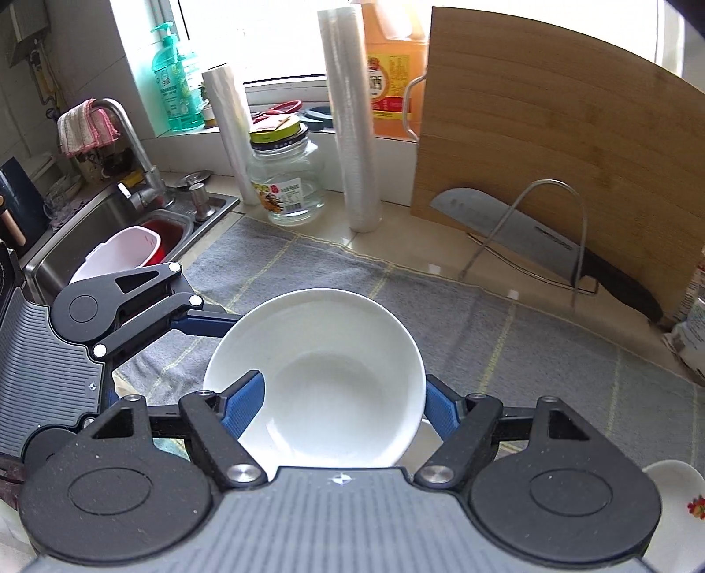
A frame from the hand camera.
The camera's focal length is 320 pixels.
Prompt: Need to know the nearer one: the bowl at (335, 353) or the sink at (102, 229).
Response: bowl

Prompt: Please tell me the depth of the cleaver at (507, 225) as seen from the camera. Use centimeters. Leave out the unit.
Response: 30.3

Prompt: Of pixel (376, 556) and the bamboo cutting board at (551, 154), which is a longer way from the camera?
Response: bamboo cutting board at (551, 154)

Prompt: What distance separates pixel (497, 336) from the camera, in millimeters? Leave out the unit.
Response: 313

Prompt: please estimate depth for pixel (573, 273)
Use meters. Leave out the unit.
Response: 0.282

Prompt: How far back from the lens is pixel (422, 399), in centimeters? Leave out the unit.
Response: 12.0

